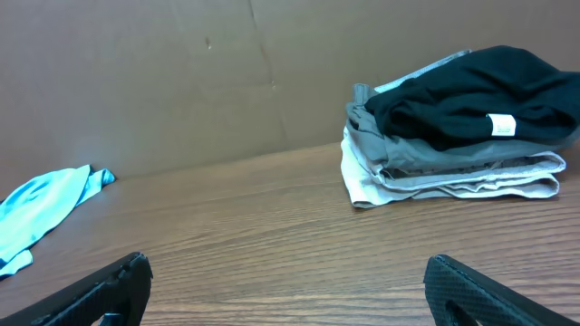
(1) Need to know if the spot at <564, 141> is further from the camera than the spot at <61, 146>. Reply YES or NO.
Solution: NO
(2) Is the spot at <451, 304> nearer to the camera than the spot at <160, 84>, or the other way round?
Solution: The spot at <451, 304>
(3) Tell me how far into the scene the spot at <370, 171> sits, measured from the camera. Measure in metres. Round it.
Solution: About 0.42 m
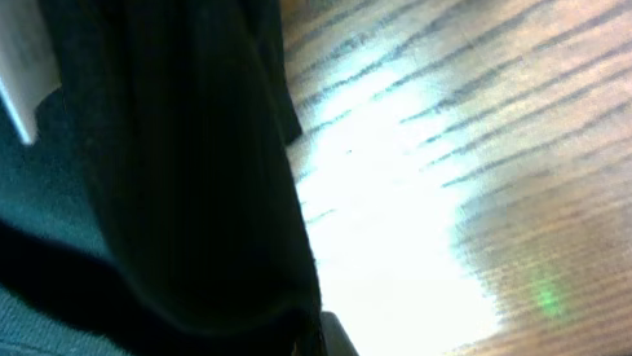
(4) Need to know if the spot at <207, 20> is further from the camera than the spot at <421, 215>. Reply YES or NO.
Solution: NO
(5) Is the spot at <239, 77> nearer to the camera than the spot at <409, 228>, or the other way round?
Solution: The spot at <239, 77>
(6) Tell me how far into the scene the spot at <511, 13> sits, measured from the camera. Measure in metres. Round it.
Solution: About 0.11 m
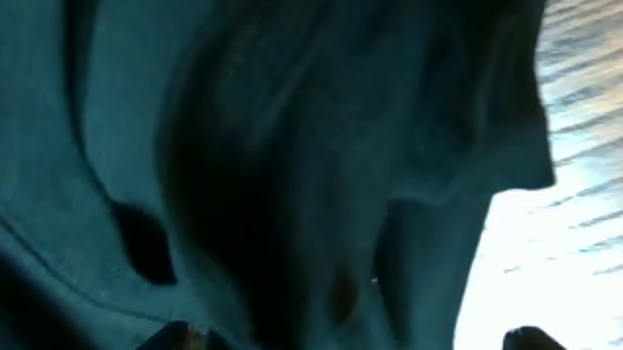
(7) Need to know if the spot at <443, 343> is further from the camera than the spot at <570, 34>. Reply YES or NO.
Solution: YES
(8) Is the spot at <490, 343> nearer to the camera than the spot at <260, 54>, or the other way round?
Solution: The spot at <260, 54>
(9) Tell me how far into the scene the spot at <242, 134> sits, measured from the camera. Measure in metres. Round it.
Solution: About 0.16 m
